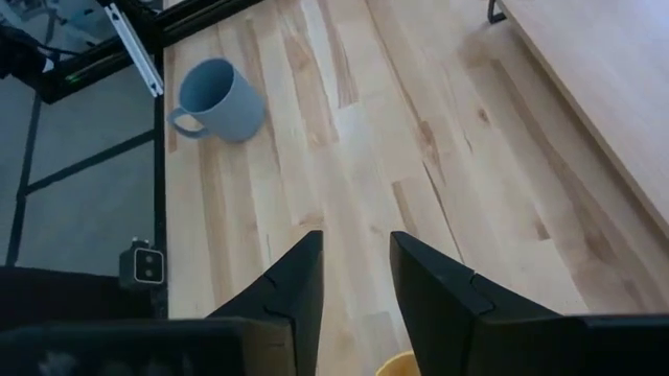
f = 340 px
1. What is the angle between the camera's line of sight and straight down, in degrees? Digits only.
27
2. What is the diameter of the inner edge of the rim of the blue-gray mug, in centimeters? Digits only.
8
